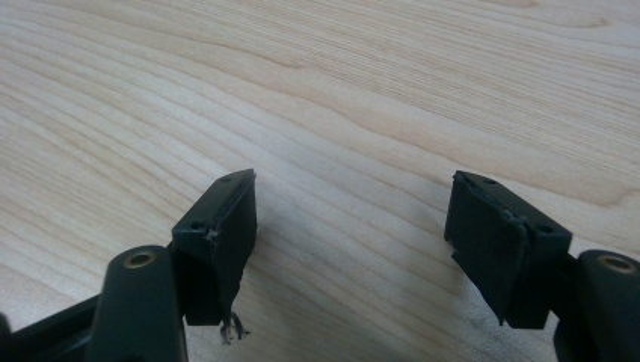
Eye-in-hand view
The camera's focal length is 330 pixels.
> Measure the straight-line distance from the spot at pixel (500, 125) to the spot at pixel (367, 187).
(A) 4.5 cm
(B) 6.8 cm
B
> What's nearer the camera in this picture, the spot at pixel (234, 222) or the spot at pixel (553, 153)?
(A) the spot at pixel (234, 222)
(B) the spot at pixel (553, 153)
A
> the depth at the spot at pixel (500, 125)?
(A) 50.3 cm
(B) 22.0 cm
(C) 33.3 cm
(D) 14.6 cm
D
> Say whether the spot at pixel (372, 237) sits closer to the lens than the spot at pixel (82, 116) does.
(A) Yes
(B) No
A
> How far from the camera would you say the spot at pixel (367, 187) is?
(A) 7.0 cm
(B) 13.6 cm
B
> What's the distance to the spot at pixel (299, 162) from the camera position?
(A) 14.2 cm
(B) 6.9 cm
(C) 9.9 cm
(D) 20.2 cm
A
